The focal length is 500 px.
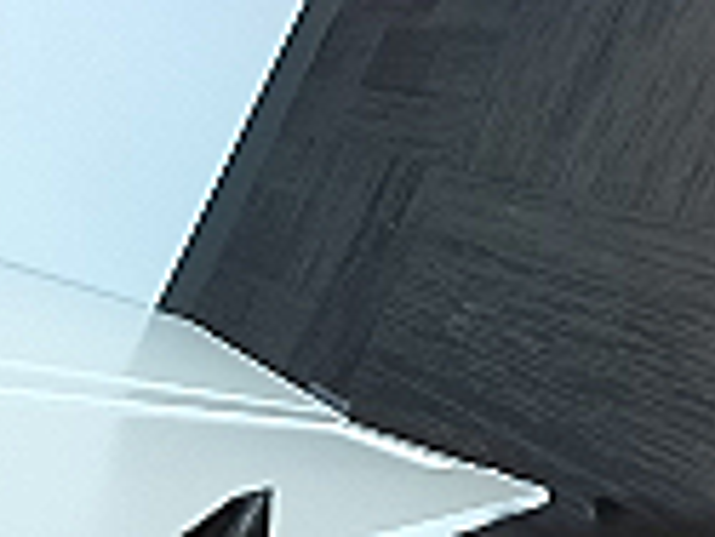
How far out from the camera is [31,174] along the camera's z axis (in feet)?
3.407

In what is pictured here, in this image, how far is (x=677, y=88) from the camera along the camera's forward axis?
853 mm

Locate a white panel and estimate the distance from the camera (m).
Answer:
(60, 174), 1.073 m

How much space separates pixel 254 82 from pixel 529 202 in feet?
2.537

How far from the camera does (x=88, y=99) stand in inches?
41.93

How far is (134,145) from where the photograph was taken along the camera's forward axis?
1.151 metres

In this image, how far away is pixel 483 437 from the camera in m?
0.828

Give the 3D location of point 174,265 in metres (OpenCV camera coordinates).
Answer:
(-0.483, -0.007, 1.315)

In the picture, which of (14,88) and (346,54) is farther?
(346,54)

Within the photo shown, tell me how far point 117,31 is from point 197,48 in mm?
177

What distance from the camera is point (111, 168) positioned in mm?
1135

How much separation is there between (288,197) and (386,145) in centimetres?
27.8

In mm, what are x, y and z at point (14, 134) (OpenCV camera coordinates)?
(-693, -272, 999)

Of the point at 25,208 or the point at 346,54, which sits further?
the point at 346,54

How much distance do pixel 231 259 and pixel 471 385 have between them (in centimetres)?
70.5

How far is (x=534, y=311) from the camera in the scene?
2.795 ft

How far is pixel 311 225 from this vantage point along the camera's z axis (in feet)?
3.850

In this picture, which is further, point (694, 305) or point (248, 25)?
point (248, 25)
